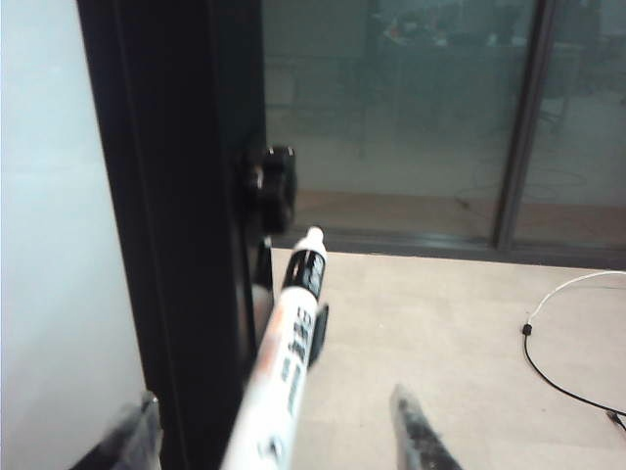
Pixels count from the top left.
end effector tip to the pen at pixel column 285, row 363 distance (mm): 19
